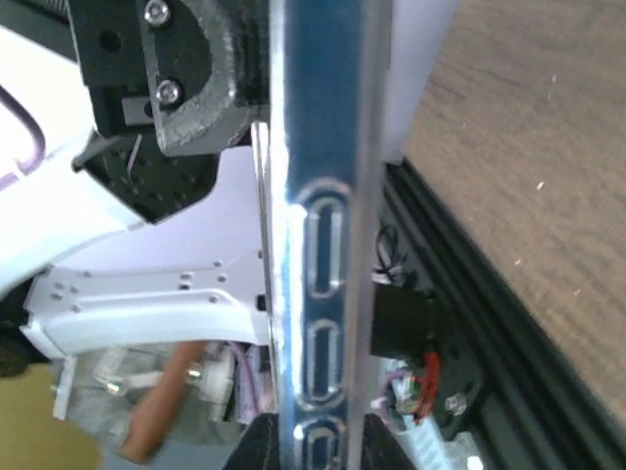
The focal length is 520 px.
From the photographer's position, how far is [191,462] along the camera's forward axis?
9.290 feet

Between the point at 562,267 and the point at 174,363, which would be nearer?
the point at 562,267

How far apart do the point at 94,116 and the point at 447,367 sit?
1.058ft

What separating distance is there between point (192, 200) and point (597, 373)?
0.793 ft

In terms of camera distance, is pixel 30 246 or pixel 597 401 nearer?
pixel 597 401

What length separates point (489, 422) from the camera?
354 mm

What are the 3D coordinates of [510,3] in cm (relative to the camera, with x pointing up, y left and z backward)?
(20.0, -17.1, -45.7)

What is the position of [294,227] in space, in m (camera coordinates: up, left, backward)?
(0.001, 0.002, -0.061)

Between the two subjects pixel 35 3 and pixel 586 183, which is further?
pixel 586 183

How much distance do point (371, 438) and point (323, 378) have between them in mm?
16

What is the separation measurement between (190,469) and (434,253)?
2797 millimetres

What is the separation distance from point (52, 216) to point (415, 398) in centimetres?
30.7

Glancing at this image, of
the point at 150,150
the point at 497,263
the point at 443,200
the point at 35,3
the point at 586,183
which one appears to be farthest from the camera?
the point at 443,200

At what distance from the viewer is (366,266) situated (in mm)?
65

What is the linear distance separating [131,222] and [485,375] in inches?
10.13

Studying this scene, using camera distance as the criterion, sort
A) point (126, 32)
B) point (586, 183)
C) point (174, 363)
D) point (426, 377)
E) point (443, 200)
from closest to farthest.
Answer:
point (126, 32)
point (586, 183)
point (426, 377)
point (443, 200)
point (174, 363)

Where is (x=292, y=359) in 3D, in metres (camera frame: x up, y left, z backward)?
(-0.016, 0.003, -0.068)

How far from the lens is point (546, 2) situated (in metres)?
0.40

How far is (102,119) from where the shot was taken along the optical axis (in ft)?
0.57

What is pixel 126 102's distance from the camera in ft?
0.57

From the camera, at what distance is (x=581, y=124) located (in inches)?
13.23

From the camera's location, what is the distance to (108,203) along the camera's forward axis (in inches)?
11.75

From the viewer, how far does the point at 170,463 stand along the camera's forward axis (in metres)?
2.83
